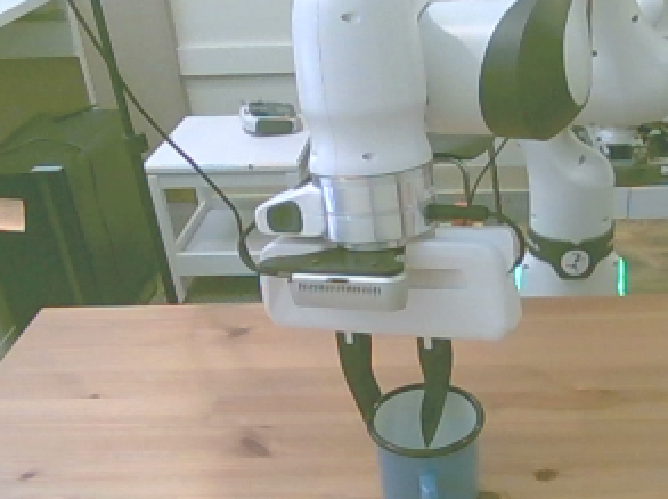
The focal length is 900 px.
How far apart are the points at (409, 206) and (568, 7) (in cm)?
17.1
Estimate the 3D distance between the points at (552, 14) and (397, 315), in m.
0.23
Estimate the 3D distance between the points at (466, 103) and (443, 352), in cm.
18.0
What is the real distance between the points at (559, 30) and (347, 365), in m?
0.29
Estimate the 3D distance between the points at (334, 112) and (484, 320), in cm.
17.4
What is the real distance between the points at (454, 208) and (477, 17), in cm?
13.0
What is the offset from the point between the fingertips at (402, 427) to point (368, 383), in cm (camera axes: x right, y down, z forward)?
-2.7, -3.5, -1.0
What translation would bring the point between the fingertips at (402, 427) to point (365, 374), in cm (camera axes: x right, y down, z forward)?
-2.8, -4.3, -1.5
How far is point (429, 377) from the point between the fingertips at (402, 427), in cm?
6.5
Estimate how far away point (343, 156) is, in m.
0.59
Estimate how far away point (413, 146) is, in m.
0.60
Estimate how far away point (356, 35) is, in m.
0.56
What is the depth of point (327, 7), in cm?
55.8
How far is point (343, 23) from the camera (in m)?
0.56
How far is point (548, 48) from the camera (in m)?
0.59
